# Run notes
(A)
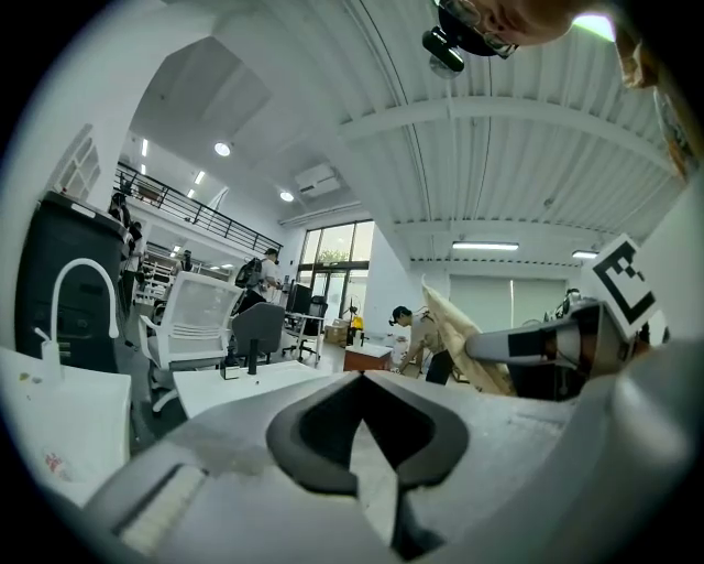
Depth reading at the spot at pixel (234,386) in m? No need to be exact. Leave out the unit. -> 0.5
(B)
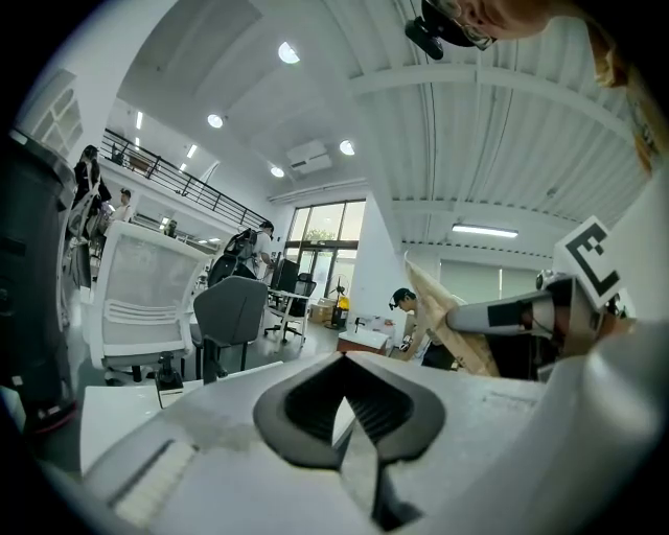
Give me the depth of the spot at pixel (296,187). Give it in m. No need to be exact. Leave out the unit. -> 5.8
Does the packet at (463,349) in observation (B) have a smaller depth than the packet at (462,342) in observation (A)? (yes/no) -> Yes
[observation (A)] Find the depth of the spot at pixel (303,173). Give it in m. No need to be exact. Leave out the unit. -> 4.7
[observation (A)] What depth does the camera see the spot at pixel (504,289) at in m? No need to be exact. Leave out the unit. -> 3.5
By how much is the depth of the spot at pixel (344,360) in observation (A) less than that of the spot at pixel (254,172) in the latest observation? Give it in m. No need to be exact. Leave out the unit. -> 3.5
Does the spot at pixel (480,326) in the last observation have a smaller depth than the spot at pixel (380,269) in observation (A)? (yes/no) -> Yes
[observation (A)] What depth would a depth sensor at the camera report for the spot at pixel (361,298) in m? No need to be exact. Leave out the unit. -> 5.3
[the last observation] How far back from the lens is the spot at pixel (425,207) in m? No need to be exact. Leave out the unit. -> 2.2
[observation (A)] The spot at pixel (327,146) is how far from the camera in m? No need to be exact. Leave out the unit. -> 1.3
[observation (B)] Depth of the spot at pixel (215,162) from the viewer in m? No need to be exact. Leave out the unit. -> 4.0
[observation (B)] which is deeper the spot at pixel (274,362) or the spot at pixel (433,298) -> spot at pixel (274,362)
